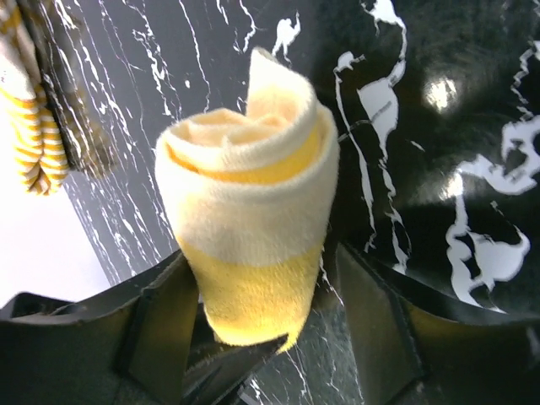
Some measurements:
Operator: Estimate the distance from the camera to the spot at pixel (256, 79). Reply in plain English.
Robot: Maybe 12.2cm.
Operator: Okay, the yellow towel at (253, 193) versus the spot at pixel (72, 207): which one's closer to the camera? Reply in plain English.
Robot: The yellow towel at (253, 193) sits closer.
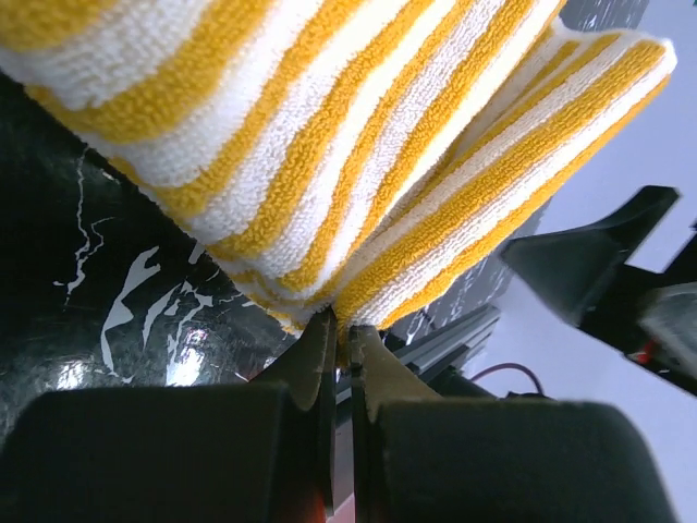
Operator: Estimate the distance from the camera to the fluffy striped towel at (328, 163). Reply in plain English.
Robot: Maybe 10.9cm.
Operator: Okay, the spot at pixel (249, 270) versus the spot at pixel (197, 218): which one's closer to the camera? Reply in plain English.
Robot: The spot at pixel (197, 218) sits closer.
